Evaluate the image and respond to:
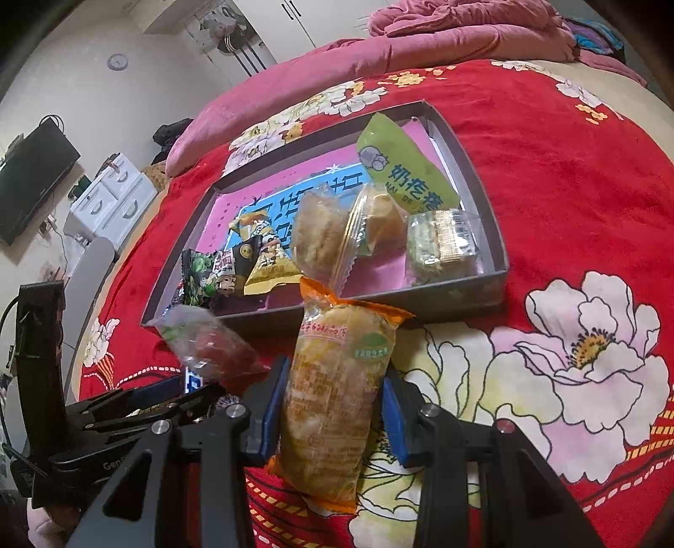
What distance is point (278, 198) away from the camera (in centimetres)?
25.9

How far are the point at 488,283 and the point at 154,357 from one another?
0.287 metres

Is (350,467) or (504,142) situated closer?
(350,467)

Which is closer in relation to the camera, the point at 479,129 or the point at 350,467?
the point at 350,467

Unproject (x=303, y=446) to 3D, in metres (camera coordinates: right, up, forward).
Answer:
(-0.012, -0.058, 0.086)

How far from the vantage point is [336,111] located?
297 millimetres

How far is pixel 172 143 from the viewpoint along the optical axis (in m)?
1.592

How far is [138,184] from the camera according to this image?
1.178 meters

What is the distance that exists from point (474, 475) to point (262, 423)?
0.080 m

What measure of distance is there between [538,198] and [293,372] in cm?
18.1

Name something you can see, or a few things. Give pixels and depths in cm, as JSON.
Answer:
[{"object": "tray", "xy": [463, 291], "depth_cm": 10.3}, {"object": "green packet", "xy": [404, 173], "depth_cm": 14.0}, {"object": "orange bread packet", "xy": [337, 379], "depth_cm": 9.1}, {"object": "foil-wrapped snack", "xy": [442, 244], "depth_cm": 11.2}]

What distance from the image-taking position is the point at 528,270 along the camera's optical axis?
109mm

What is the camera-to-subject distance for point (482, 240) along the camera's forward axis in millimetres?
125

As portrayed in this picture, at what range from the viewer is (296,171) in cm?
27.4

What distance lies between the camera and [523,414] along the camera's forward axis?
78 mm

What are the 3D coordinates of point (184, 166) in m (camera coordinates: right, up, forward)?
(-0.492, 0.422, 0.667)

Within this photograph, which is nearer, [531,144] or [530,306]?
[530,306]

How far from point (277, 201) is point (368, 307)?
0.200 metres
